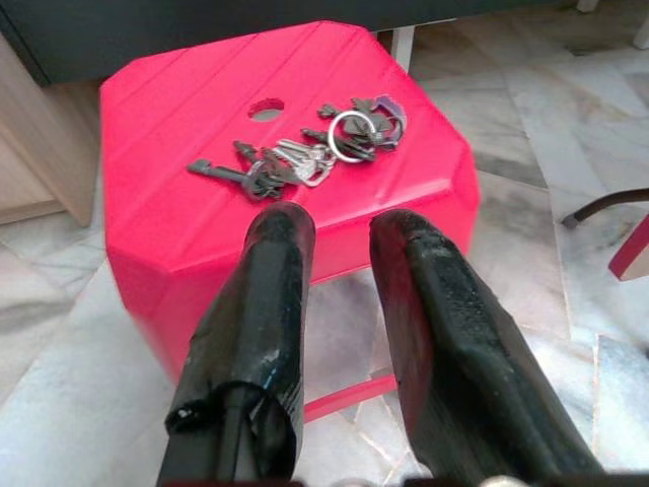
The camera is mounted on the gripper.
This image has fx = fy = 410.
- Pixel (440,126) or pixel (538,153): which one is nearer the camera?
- pixel (440,126)
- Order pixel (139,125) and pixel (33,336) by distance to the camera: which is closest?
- pixel (139,125)
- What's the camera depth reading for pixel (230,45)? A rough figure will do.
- about 40cm
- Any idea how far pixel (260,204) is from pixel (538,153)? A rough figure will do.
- about 84cm
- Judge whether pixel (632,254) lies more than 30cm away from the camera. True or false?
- true
